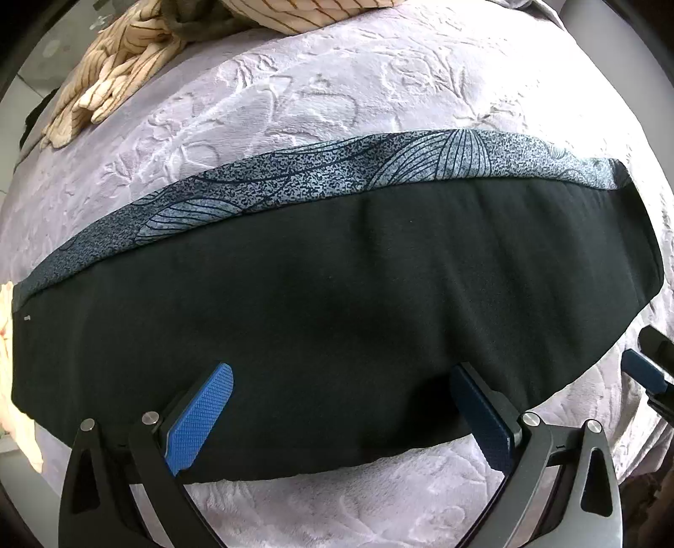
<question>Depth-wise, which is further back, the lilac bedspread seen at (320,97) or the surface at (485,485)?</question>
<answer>Comparing the lilac bedspread seen at (320,97) with the surface at (485,485), the object at greater depth is the lilac bedspread seen at (320,97).</answer>
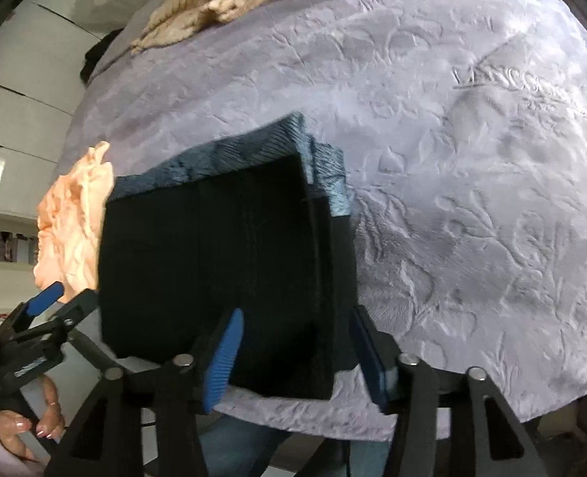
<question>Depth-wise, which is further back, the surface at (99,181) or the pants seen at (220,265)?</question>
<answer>Comparing the surface at (99,181) with the pants seen at (220,265), the object at greater depth is the surface at (99,181).</answer>
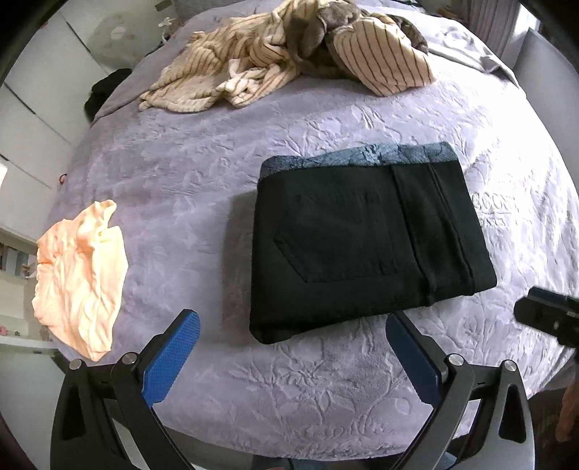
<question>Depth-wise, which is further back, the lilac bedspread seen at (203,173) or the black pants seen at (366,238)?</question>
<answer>Comparing the lilac bedspread seen at (203,173) with the black pants seen at (366,238), the object at greater depth is the lilac bedspread.</answer>
